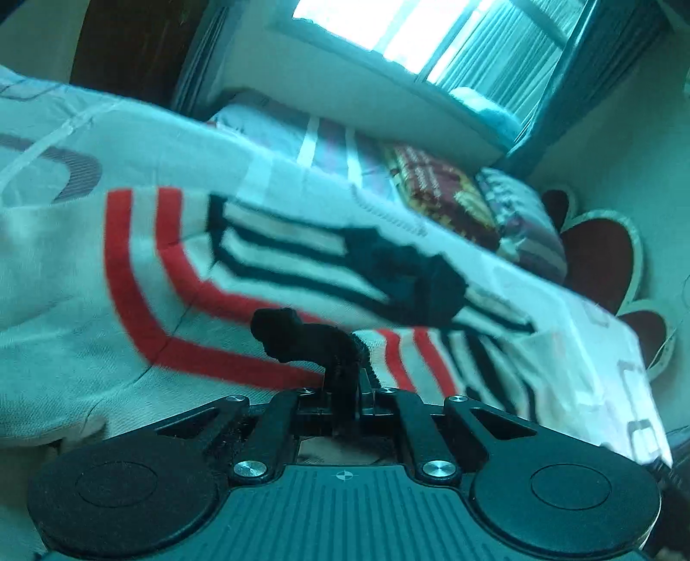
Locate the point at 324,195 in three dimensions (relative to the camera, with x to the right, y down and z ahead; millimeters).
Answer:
(-21, -105, 311)

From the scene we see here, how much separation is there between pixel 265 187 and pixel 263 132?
0.932 metres

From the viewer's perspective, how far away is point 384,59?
4.288 feet

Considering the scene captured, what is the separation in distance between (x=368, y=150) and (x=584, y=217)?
1299 mm

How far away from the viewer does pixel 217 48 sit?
105.1cm

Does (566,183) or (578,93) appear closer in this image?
(578,93)

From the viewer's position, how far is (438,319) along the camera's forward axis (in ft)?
0.883

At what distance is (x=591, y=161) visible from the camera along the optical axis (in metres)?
1.477

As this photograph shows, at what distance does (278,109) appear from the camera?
1.303 metres

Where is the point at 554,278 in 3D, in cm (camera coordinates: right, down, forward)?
(102.9, -10.9, 134.8)

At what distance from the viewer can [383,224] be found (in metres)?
0.326

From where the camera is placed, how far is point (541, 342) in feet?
1.079

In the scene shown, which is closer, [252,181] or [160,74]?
[252,181]

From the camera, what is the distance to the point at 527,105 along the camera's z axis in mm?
2131

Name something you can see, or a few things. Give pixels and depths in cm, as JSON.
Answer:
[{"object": "pillows", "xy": [475, 206], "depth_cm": 126.9}]

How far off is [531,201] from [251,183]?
5.385 ft

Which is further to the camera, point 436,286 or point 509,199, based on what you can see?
point 509,199

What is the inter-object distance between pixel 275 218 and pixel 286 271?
1.99 inches
